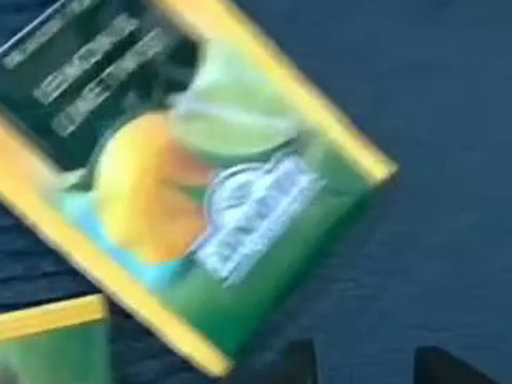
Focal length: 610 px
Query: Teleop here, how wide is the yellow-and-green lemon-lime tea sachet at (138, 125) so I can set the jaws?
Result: 7.7 cm.
